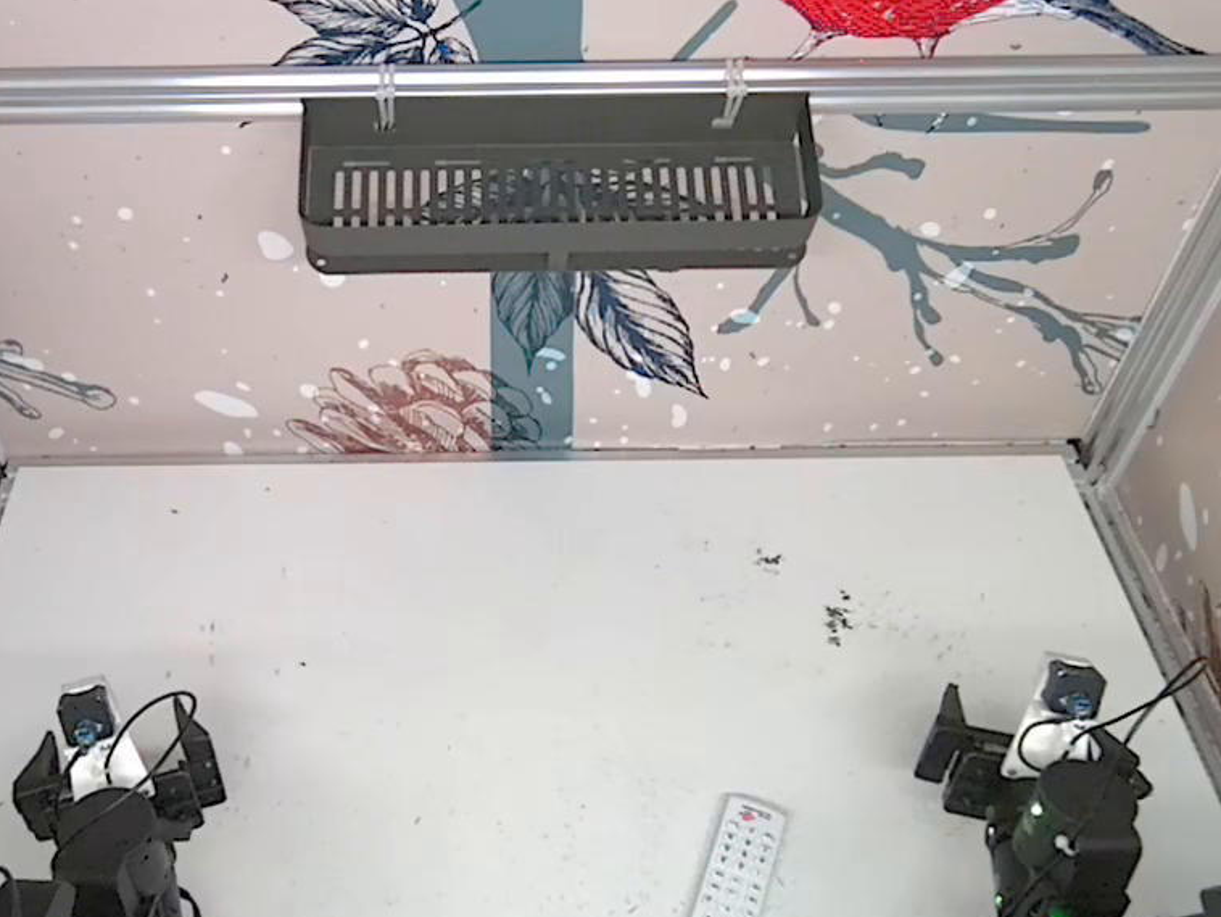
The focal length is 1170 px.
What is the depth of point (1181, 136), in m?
1.008
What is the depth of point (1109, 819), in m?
0.699
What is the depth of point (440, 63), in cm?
98.3
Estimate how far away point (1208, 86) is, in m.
0.949
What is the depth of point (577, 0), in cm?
94.7
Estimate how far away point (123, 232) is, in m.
1.101
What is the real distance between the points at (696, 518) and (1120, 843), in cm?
59.1
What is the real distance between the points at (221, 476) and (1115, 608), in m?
0.908
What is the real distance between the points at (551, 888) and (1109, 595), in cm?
62.4
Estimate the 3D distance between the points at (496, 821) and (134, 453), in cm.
60.0
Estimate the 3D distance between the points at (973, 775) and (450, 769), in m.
0.420
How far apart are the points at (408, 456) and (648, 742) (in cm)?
44.4
